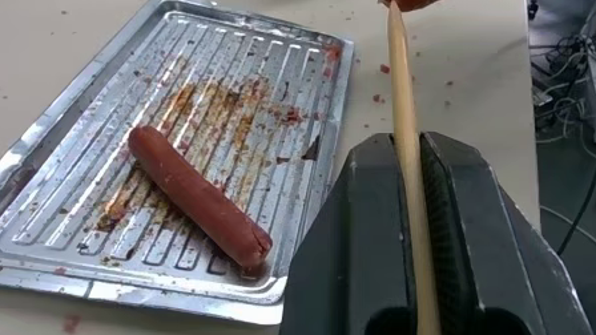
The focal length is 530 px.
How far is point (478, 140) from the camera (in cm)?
30.3
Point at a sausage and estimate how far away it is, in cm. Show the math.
Pixel: (200, 200)
Opposite edges: (183, 211), (209, 183)
Apparent span = sqrt((209 - 183)**2 + (211 - 183)**2) = 38 px
Actual span ~ 1.6 cm
Distance from the camera = focal length * actual span / apparent span = 530 * 1.6 / 38 = 22.3 cm
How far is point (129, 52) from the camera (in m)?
0.312
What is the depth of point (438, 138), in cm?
9.0
